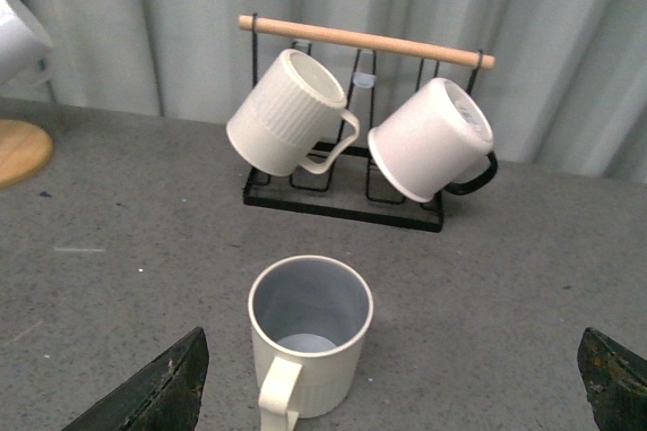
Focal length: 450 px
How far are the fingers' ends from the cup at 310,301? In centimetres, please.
25.8cm
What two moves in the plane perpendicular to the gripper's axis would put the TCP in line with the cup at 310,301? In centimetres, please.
left 3.8cm, down 15.0cm
